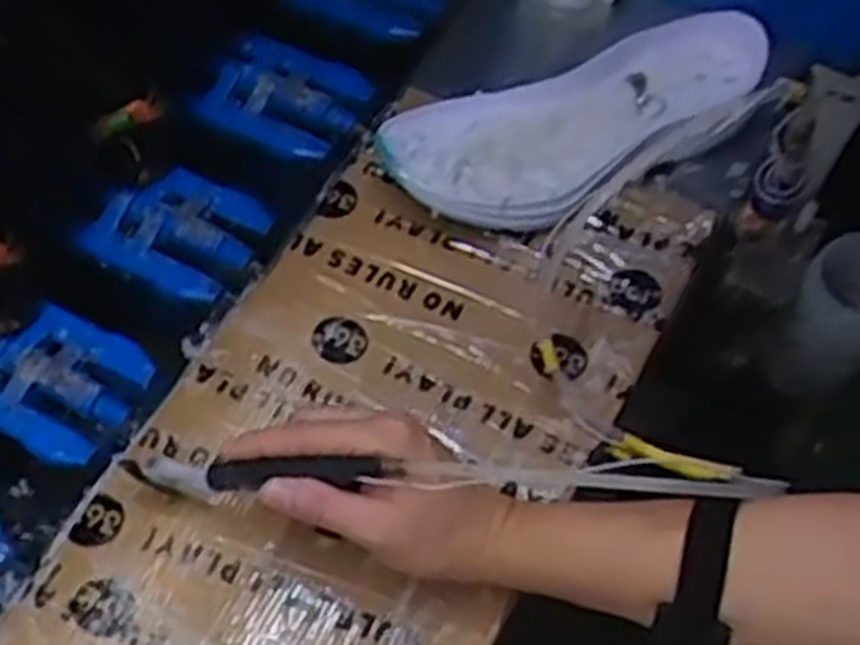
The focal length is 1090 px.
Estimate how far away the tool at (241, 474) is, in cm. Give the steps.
Opposite edges: (132, 472), (393, 472)
True size across the view ≈ 13.8 cm
Size in the image = 393 - 132 = 261 px
Depth = focal length * true size / size in the image = 1090 * 13.8 / 261 = 57.6 cm
